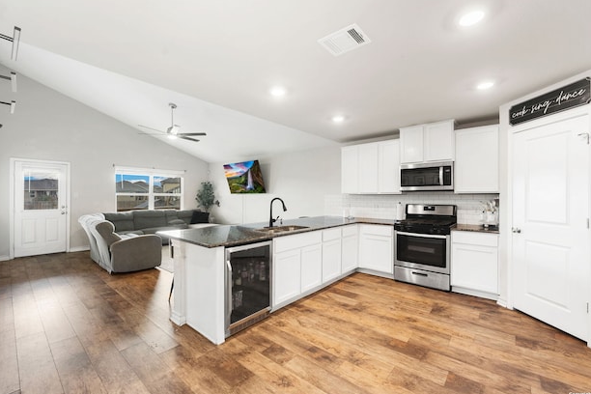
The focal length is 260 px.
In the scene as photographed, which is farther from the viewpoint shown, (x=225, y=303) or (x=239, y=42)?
(x=225, y=303)

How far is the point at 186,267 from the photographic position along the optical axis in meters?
2.63

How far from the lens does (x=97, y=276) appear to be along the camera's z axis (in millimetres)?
4338

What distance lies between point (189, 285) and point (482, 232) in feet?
11.5

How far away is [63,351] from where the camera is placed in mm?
2227

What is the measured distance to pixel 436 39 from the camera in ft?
6.03

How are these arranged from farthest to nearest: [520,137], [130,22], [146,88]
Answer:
[146,88], [520,137], [130,22]

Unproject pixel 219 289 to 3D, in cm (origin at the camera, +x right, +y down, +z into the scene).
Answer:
(-67, 82, 231)

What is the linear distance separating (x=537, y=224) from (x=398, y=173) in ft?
6.07

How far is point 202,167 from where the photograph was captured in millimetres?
8991

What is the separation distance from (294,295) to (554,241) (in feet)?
9.10

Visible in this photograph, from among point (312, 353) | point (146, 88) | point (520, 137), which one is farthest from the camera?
point (146, 88)

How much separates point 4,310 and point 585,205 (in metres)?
6.11

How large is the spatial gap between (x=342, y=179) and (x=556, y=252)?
3034mm

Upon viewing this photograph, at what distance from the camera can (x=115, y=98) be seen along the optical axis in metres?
5.67

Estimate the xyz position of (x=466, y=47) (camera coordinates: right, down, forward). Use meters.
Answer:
(1.29, -1.12, 1.93)

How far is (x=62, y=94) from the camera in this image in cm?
618

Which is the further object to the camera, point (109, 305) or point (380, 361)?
point (109, 305)

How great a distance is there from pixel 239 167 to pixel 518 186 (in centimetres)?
631

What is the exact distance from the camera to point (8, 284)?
3.95 m

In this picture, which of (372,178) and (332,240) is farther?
(372,178)

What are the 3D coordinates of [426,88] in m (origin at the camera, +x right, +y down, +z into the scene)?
(1.37, -1.13, 2.68)

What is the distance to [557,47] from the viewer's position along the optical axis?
75.8 inches
